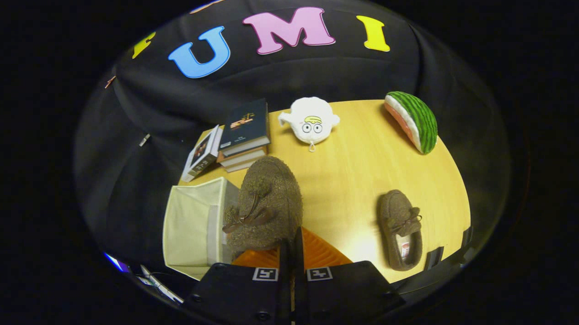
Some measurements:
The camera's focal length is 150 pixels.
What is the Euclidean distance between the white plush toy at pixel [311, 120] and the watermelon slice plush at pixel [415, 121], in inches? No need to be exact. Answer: 13 in
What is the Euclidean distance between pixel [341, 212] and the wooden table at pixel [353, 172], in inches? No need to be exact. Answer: 5 in
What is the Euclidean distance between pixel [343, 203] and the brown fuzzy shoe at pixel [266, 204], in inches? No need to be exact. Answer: 11 in
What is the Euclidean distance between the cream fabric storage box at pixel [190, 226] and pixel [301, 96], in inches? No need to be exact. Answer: 30 in
